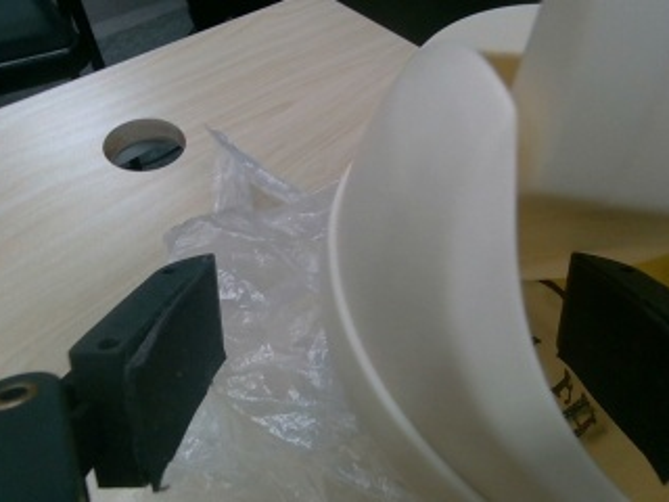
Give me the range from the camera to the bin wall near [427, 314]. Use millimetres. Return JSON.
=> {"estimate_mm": 67}
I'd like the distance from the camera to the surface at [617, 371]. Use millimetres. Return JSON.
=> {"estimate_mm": 78}
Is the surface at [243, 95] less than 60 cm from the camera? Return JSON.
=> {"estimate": true}
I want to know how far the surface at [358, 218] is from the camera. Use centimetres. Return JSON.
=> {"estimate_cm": 8.6}
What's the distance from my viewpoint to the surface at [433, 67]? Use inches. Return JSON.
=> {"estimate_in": 3.1}
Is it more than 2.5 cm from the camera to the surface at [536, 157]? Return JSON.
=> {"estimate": true}
